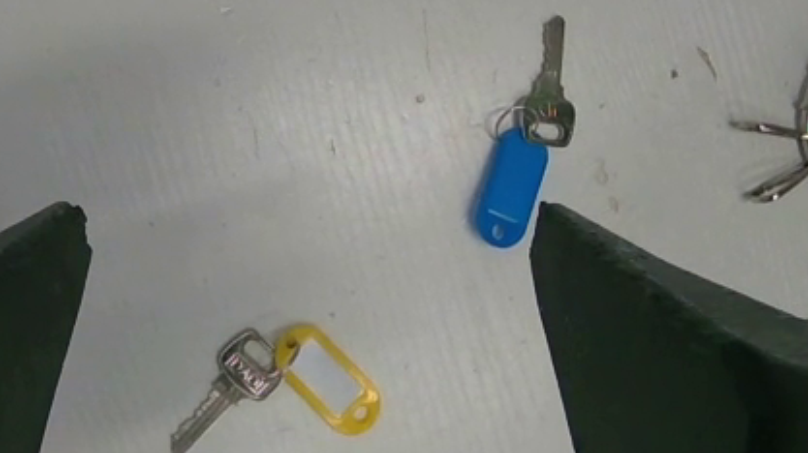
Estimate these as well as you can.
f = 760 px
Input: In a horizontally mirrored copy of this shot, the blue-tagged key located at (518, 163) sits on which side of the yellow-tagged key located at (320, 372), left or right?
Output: Left
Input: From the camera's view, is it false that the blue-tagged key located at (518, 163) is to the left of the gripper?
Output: Yes
